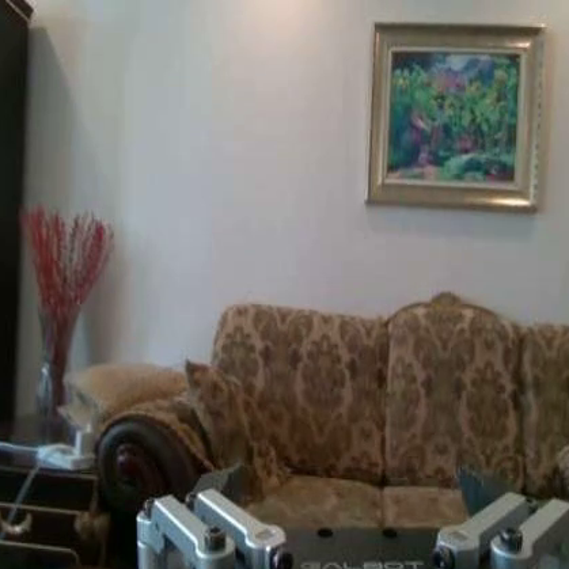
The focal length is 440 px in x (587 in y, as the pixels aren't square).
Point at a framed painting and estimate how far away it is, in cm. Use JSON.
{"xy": [458, 88], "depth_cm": 207.4}
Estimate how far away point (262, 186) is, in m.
2.172
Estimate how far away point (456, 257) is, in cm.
207.8
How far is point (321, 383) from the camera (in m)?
1.800
